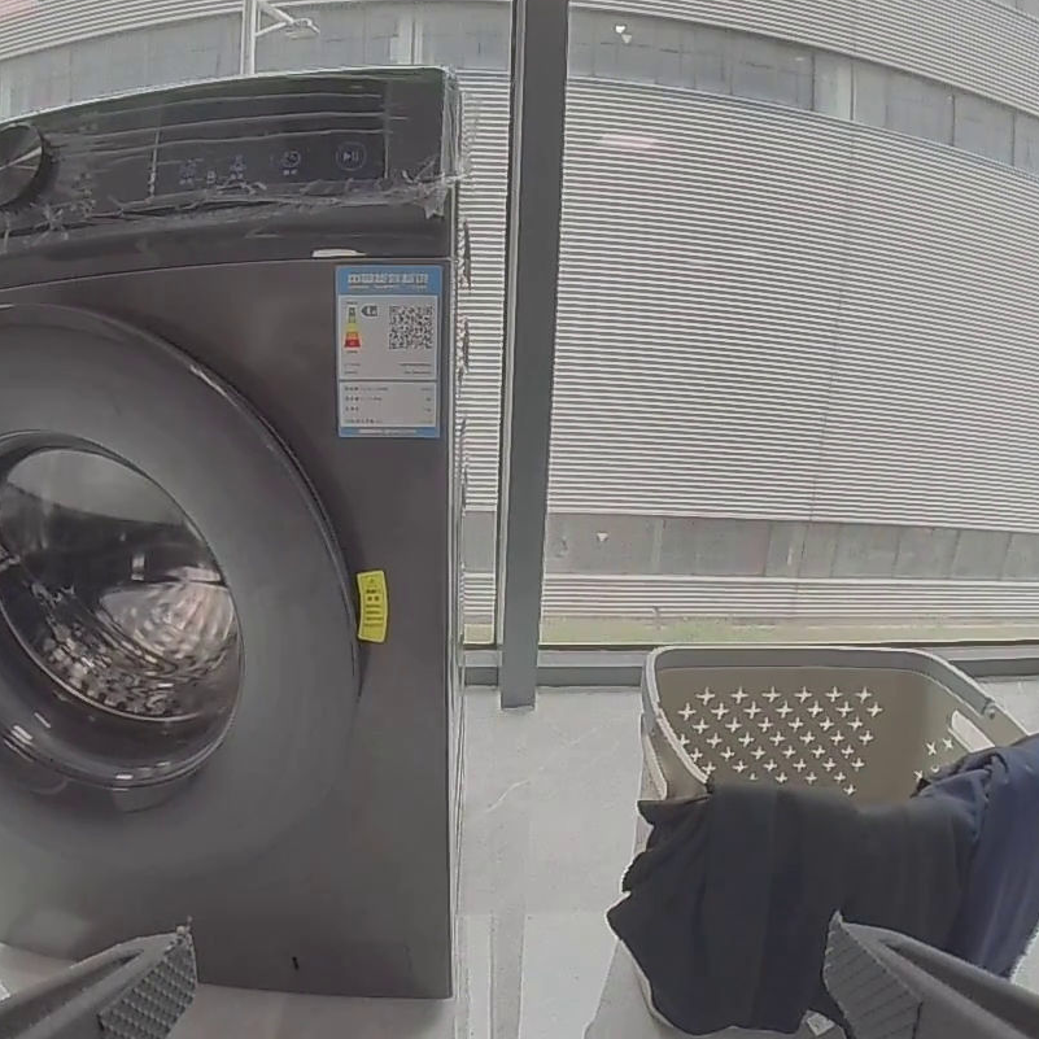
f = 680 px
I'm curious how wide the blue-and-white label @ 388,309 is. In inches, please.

2.5in

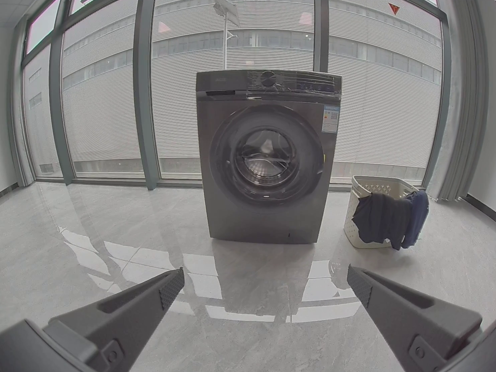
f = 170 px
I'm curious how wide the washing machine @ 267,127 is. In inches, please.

22.8in

